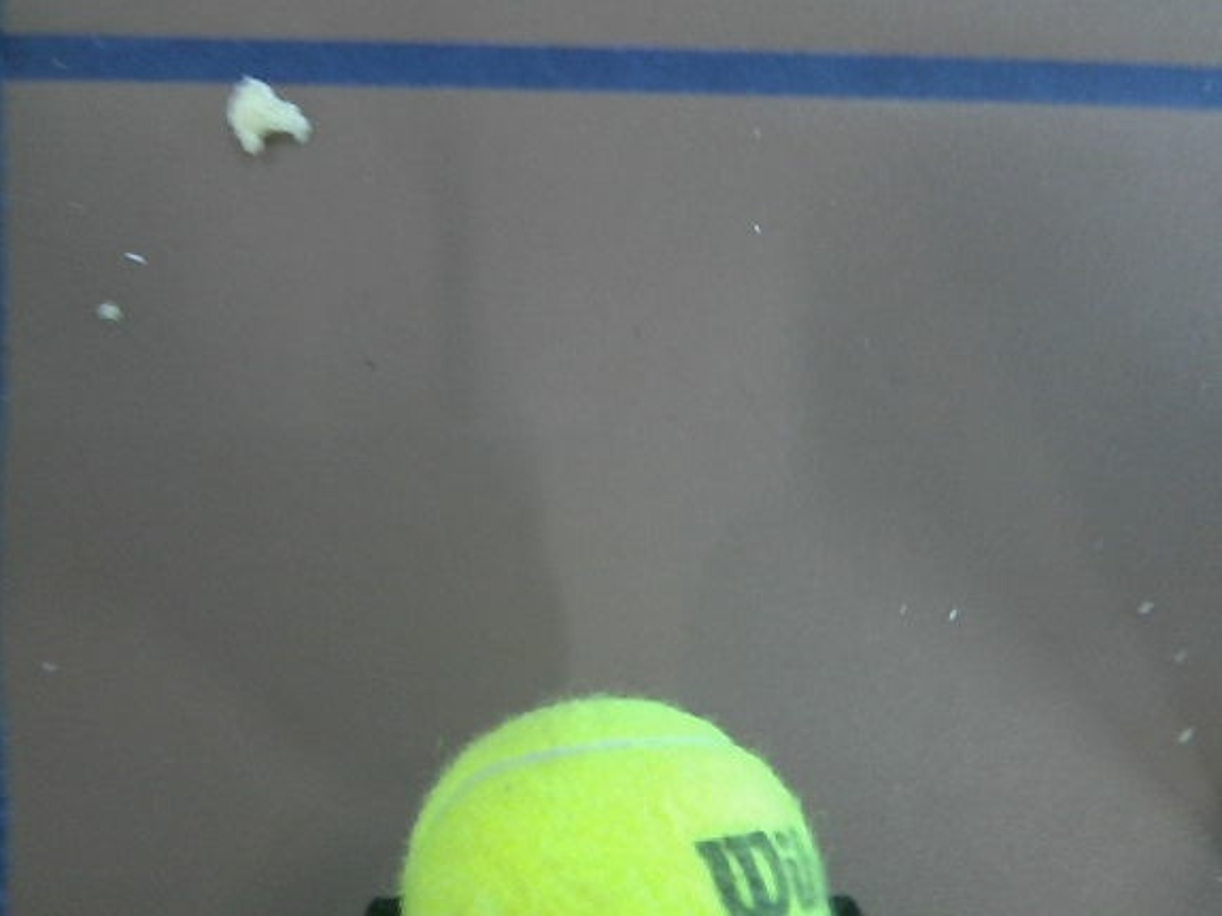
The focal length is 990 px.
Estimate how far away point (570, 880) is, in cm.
13.4
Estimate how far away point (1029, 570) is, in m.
0.23
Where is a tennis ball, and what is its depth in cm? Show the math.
Pixel: (596, 804)
Edge pixels: (423, 806), (800, 806)
Size in pixels = 800 - 423 = 377 px
Real size ≈ 5.9 cm
Distance from the camera = focal length · real size / size in pixels = 990 · 5.9 / 377 = 15.5 cm
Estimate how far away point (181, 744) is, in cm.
22.0
